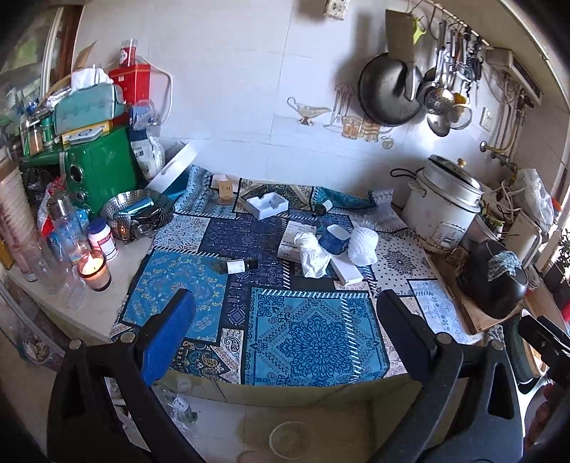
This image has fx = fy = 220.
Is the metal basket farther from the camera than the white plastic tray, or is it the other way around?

white plastic tray

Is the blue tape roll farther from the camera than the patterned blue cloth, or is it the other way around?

blue tape roll

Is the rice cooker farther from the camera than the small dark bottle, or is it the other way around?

rice cooker

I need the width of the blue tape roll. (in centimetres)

6.6

